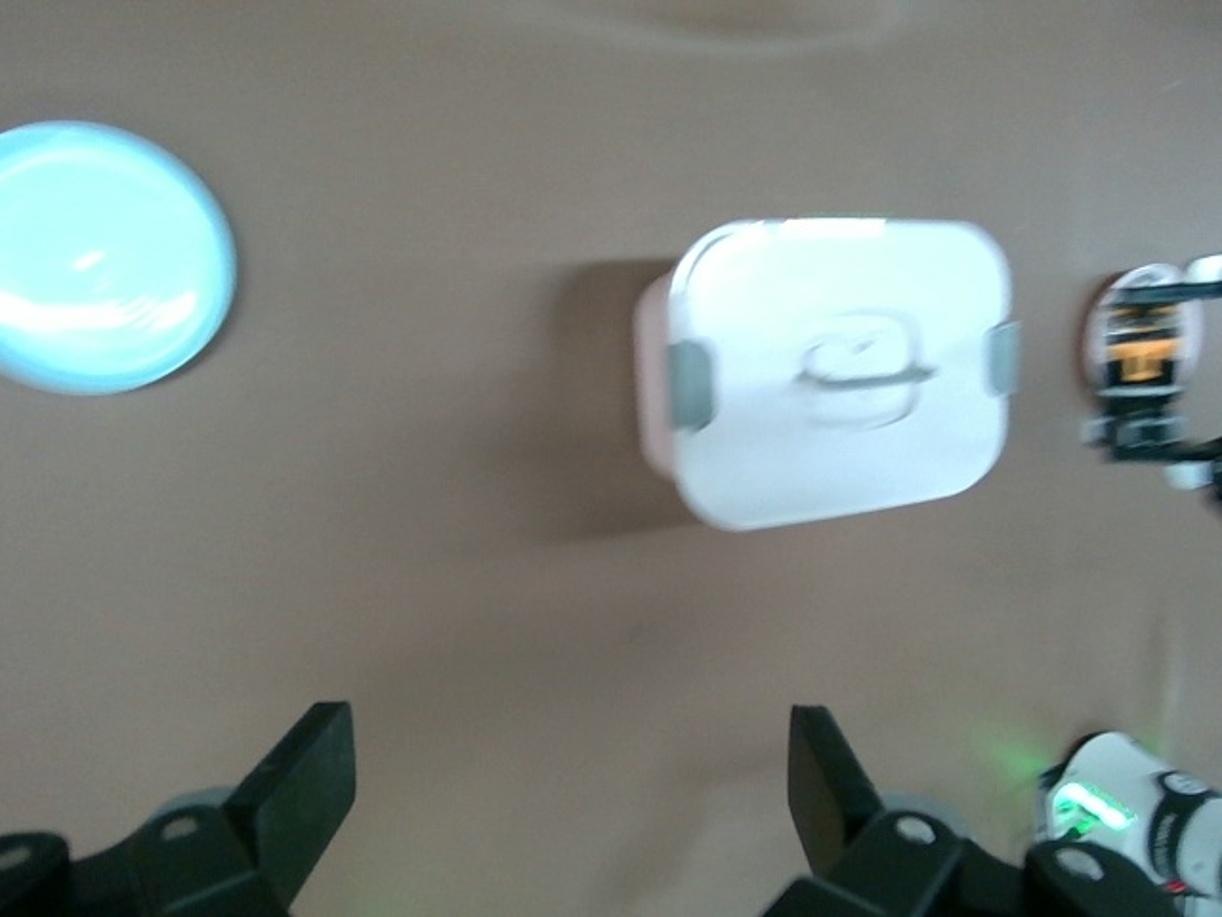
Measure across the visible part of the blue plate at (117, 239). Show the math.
True size ≈ 18.7 cm
Opposite edges: (118, 130), (118, 390)
Size in the image = 390 - 130 = 260 px
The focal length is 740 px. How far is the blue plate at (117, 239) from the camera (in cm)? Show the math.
Depth = focal length · true size / size in the image = 740 · 18.7 / 260 = 53.2 cm
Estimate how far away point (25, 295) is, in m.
0.53
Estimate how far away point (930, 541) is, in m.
0.86
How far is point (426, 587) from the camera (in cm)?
66.0
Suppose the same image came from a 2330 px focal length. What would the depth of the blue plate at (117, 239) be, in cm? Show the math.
Depth = focal length · true size / size in the image = 2330 · 18.7 / 260 = 167.6 cm
